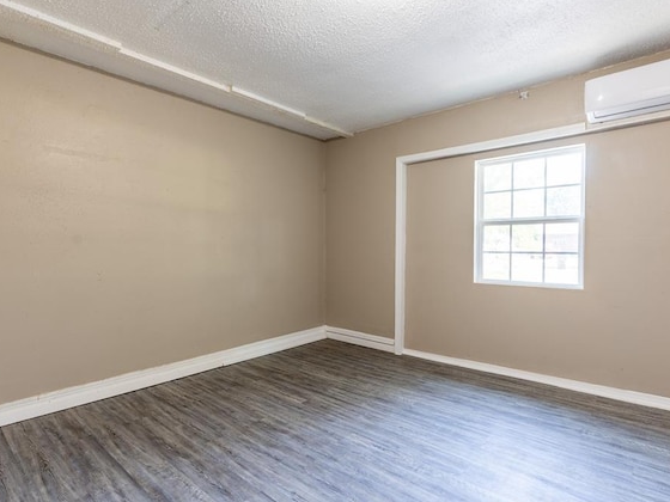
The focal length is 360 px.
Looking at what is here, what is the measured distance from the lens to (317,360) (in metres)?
3.89

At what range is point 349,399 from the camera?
289cm

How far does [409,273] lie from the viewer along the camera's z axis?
416cm

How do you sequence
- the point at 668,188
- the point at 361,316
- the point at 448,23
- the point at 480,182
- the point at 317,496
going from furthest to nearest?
the point at 361,316 > the point at 480,182 > the point at 668,188 > the point at 448,23 > the point at 317,496

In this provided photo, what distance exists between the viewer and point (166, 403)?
9.11 ft

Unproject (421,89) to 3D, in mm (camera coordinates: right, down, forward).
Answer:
(780, -1466, 3257)

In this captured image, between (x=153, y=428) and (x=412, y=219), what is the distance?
314 cm

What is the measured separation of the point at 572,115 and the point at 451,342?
2.36m

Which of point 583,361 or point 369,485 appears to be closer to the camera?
point 369,485

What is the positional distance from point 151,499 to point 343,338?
310cm

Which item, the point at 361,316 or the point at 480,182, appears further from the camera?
the point at 361,316

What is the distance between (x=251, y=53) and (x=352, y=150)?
2.13 meters

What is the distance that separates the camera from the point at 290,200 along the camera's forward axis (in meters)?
4.44

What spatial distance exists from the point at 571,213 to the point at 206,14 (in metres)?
3.21

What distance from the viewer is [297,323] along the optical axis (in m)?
4.53

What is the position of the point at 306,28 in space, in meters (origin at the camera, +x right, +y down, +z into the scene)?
(-0.19, -1.45, 2.33)

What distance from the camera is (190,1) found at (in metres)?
2.07

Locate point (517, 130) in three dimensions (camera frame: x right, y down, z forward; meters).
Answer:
(1.66, -1.10, 3.31)

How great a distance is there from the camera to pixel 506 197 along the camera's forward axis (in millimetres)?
3549

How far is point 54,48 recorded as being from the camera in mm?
2489

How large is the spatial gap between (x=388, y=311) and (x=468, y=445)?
2.07m

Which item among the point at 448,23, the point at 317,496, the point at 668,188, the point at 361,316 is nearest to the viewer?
the point at 317,496

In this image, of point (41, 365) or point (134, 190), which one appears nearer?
point (41, 365)
